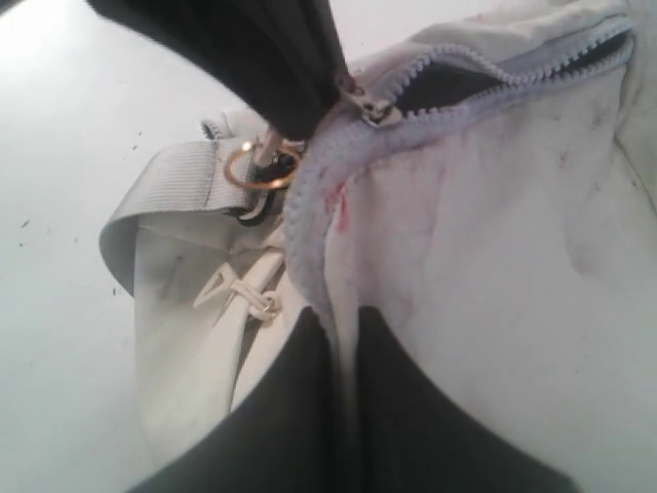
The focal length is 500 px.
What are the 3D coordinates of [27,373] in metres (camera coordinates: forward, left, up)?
(0.268, 0.158, -0.079)

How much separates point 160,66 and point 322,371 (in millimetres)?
347

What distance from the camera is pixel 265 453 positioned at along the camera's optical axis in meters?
0.065

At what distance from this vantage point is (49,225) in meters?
0.312

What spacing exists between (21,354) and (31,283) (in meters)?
0.041

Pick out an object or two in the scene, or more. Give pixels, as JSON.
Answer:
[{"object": "brass ring", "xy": [234, 175]}]

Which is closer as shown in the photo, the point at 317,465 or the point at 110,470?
the point at 317,465

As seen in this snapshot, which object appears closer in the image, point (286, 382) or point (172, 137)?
point (286, 382)

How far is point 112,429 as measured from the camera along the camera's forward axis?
256 millimetres

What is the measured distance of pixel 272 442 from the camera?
68 mm

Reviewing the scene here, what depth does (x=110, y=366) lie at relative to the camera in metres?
0.272

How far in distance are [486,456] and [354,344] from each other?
0.039 m

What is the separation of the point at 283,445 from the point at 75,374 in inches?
9.59

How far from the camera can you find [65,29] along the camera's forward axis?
396 millimetres

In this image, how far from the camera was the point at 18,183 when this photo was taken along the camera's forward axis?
1.068 ft

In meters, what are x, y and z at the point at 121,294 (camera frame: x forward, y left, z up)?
(0.291, 0.118, -0.040)

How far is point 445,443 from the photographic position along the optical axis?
66 millimetres
